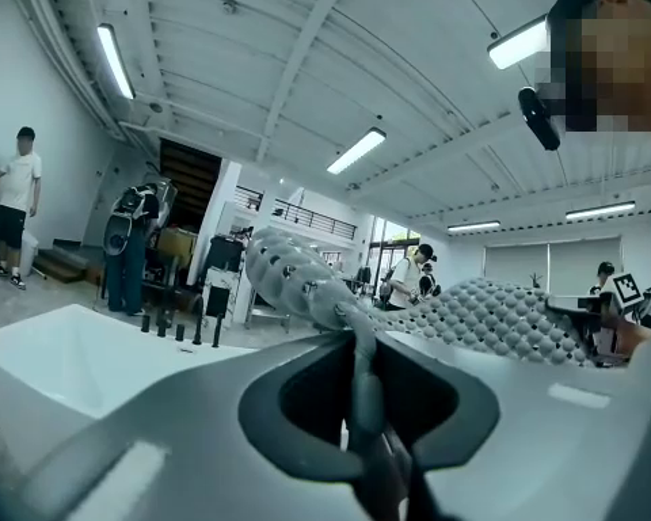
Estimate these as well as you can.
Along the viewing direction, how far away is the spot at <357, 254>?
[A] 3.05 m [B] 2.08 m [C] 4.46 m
[C] 4.46 m
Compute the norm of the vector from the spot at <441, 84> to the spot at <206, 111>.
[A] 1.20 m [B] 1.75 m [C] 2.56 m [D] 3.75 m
[D] 3.75 m
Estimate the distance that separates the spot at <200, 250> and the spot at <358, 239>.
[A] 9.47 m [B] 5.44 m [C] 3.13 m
[C] 3.13 m
